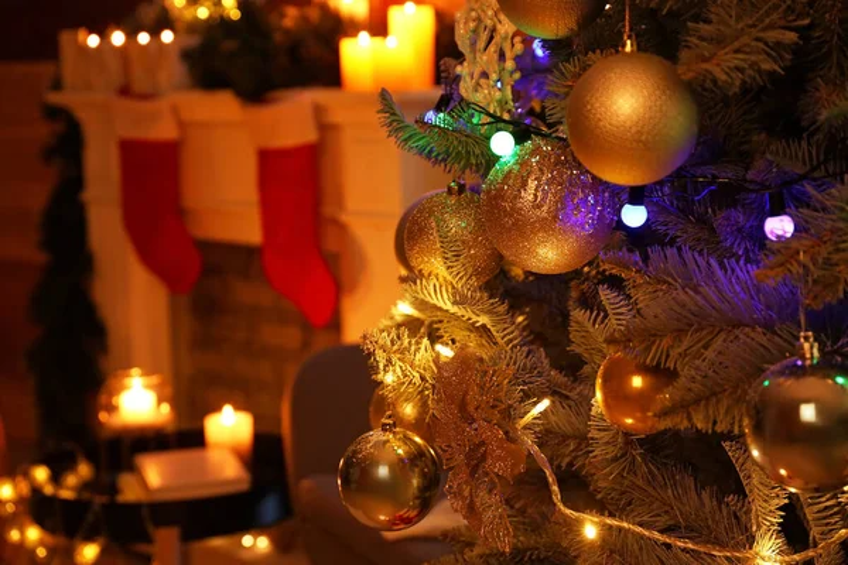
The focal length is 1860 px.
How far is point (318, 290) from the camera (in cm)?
341.6
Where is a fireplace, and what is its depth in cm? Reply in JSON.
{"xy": [228, 239], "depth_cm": 373.5}
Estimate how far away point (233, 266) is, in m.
3.986
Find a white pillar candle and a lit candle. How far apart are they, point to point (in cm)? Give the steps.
White pillar candle: at (231, 431), depth ~ 308.6 cm
Lit candle: at (356, 62), depth ~ 321.0 cm
Difference across the image ~ 65.8 cm
Depth difference = 321.0 - 308.6 = 12.4 cm
Total distance = sqrt(difference across the image**2 + depth difference**2) = sqrt(65.8**2 + 12.4**2) = 67.0 cm
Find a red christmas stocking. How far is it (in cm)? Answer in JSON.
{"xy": [291, 208], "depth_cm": 341.3}
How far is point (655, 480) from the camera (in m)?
1.914
